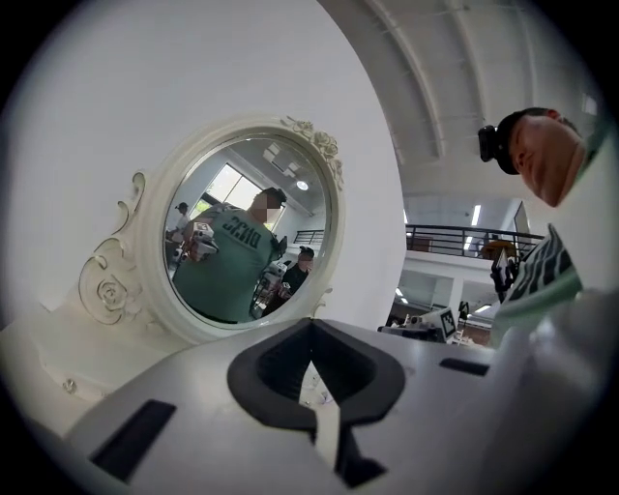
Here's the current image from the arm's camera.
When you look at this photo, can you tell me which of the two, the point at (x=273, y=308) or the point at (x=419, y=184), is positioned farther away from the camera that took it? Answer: The point at (x=419, y=184).
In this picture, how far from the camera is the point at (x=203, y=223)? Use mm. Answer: About 291 millimeters.
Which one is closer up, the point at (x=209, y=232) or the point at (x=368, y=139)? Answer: The point at (x=209, y=232).
